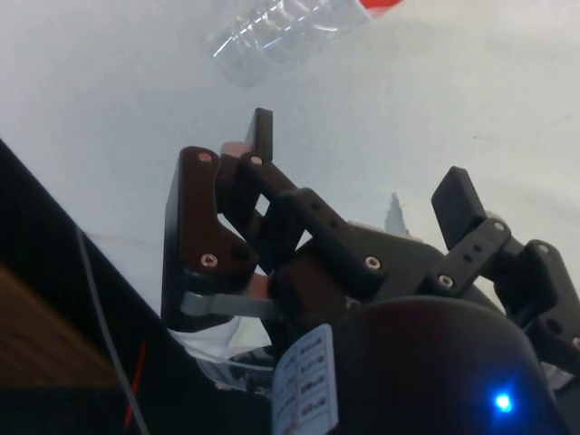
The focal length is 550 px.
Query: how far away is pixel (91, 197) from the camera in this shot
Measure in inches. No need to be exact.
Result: Approximately 24 in.
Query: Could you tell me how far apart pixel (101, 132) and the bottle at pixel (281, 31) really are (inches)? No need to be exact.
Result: Approximately 8 in.
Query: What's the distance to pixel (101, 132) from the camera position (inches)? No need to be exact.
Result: Approximately 21 in.
